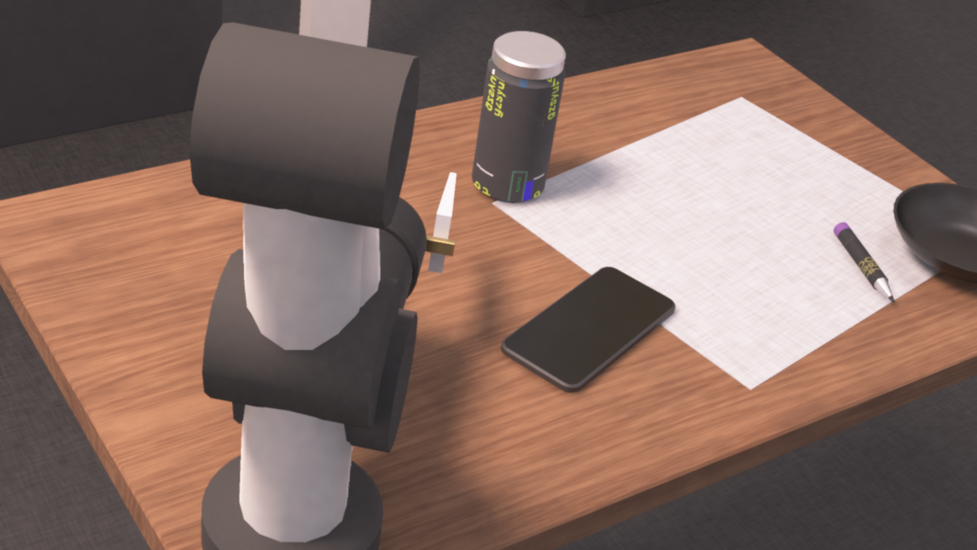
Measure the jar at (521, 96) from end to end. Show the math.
Actual size ≈ 15.1 cm
Opposite edges: (507, 201), (531, 32)
Apparent size = √((531 - 507)² + (201 - 32)²) = 171 px
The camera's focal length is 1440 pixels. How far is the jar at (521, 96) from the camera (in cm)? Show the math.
Depth = focal length · actual size / apparent size = 1440 · 15.1 / 171 = 127.2 cm
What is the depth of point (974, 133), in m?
3.07
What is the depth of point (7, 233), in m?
1.17
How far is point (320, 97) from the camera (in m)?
0.69
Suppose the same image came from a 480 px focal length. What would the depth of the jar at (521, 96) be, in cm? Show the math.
Depth = focal length · actual size / apparent size = 480 · 15.1 / 171 = 42.4 cm
